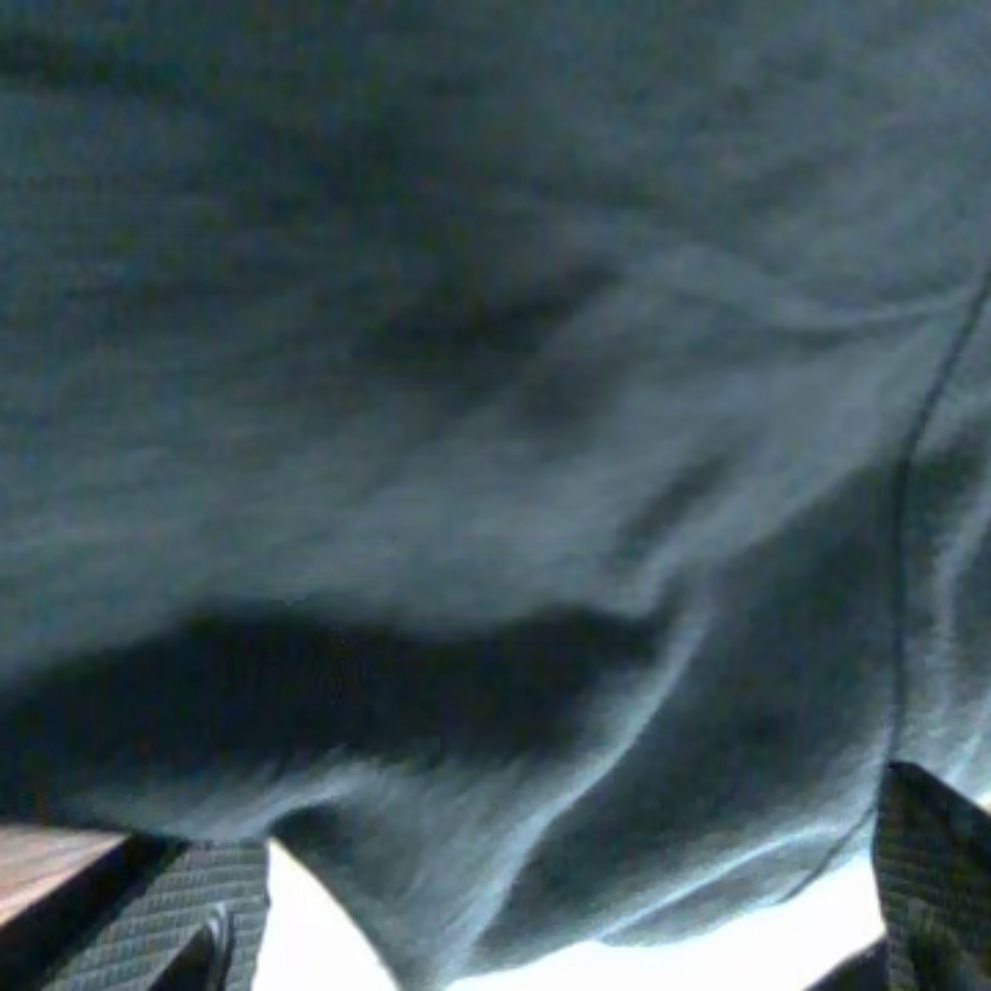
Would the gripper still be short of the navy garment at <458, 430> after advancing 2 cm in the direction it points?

Nope.

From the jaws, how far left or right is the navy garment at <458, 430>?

Left by 1.0 cm.

